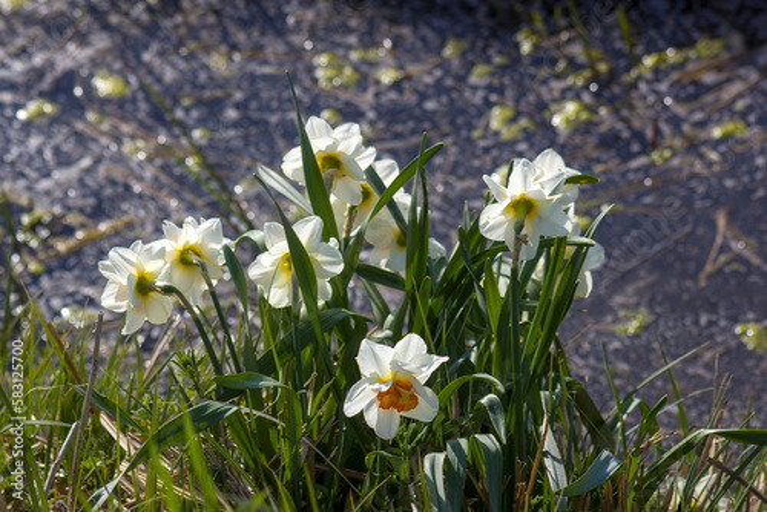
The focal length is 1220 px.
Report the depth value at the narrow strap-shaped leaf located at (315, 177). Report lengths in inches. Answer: 38.4 in.
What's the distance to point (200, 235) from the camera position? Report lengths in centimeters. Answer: 96.6 cm.
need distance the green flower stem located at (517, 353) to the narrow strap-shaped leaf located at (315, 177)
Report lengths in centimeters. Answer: 21.2 cm.
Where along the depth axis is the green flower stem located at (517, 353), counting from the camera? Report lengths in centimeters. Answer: 95.1 cm.
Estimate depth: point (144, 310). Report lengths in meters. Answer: 0.966 m.
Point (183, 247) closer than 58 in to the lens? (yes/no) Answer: Yes.
